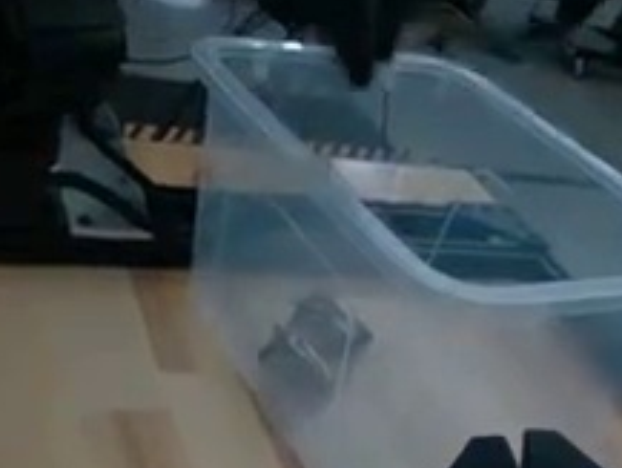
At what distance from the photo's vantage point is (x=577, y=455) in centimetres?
9.3

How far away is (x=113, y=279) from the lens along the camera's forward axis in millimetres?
557

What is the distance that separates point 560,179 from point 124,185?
27.1cm

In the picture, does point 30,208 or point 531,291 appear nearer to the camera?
point 531,291

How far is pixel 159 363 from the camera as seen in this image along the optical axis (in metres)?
0.498

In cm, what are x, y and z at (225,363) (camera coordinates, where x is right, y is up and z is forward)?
(-4.5, -7.1, 51.1)

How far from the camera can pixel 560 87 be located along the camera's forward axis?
4.276m

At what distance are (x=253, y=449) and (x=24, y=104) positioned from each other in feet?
0.705

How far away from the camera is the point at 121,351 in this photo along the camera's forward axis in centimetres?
50.0

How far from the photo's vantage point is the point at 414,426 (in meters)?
0.374

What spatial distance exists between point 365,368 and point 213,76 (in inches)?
6.79

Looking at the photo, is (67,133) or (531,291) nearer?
(531,291)

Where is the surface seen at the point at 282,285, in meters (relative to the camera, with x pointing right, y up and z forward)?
(-0.012, -0.025, 0.446)

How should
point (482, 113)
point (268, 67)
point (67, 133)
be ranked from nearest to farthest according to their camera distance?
point (268, 67) → point (482, 113) → point (67, 133)

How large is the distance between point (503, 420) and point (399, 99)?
239 millimetres

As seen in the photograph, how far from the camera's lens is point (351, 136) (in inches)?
22.72

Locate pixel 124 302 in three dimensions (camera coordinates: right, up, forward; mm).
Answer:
(-104, -40, 539)

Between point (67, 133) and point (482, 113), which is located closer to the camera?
point (482, 113)

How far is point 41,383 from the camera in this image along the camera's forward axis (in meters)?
0.463

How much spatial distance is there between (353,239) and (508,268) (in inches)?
8.83

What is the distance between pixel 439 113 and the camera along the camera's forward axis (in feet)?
1.921

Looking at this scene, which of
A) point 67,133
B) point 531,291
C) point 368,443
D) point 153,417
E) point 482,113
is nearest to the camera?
point 531,291

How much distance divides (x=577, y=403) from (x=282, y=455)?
14.5 cm
